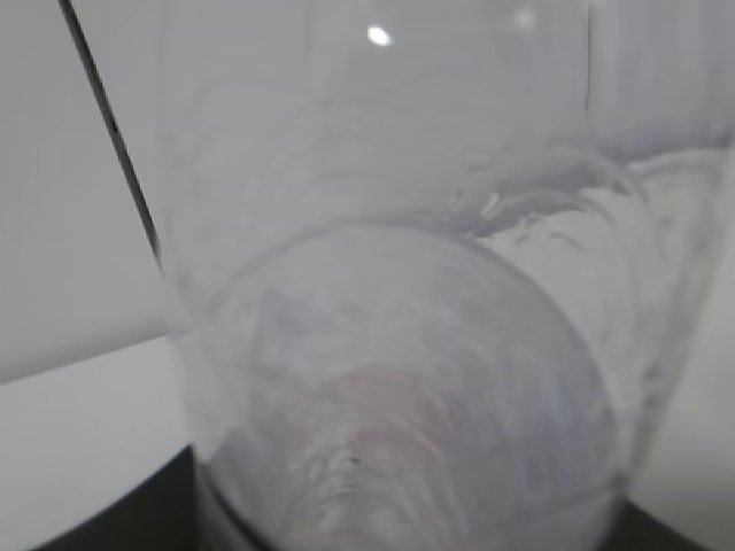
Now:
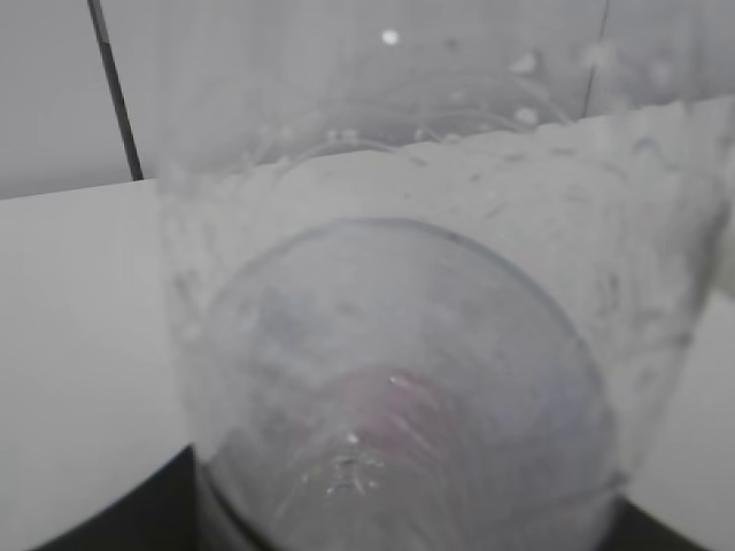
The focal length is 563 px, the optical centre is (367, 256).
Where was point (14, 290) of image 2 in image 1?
[90, 464]
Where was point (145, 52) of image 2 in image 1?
[181, 222]
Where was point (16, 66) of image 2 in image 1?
[73, 253]
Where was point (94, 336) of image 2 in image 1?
hidden
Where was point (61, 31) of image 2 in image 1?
[109, 219]
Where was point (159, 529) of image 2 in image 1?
on the gripper
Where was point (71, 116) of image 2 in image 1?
[123, 286]
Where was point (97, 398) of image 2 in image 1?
out of view
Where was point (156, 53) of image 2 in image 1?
[191, 221]
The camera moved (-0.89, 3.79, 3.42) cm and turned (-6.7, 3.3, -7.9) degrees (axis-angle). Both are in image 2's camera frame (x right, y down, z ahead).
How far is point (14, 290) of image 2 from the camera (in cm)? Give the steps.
Same point in image 1: (90, 464)
Lens distortion: small
With the camera's turn undone = (90, 464) rotated by (6.7, -3.3, 7.9) degrees = (36, 356)
Parallax in y = 356 - 290 = 66 px
Pixels from centre = 356 - 256 = 100 px
Depth = (focal length * move down - pixels from centre * move ahead) / parallax = (563 * 3.79 - 100 * 3.42) / 66 = (2133.77 - 342) / 66 = 1791.77 / 66 = 27.1 cm
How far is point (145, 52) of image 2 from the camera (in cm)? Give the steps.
Same point in image 1: (181, 222)
Lens distortion: small
With the camera's turn undone = (181, 222) rotated by (6.7, -3.3, 7.9) degrees = (152, 125)
Parallax in y = 125 - 52 = 73 px
Pixels from centre = 125 - 256 = -131 px
Depth = (focal length * move down - pixels from centre * move ahead) / parallax = (563 * 3.79 - (-131) * 3.42) / 73 = (2133.77 - (-448.02)) / 73 = 2581.79 / 73 = 35.4 cm
